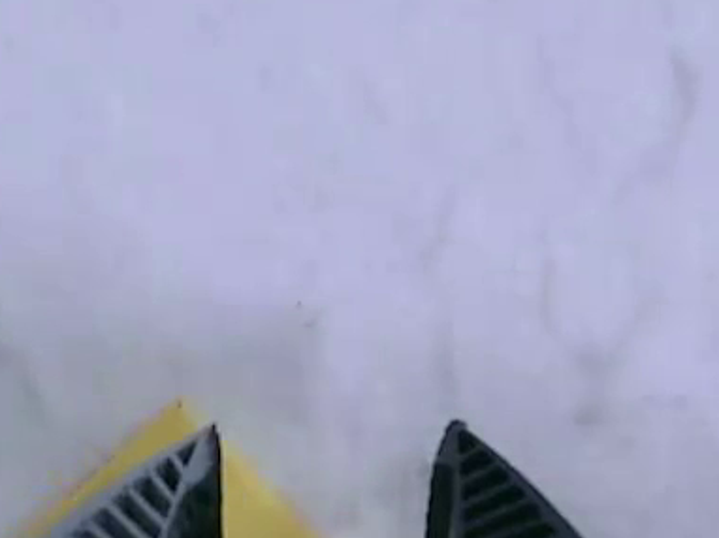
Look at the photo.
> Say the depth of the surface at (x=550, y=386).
Approximately 15.5 cm
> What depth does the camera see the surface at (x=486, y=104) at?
Approximately 15.5 cm
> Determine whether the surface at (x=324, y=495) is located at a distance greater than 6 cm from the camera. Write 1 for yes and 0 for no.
1
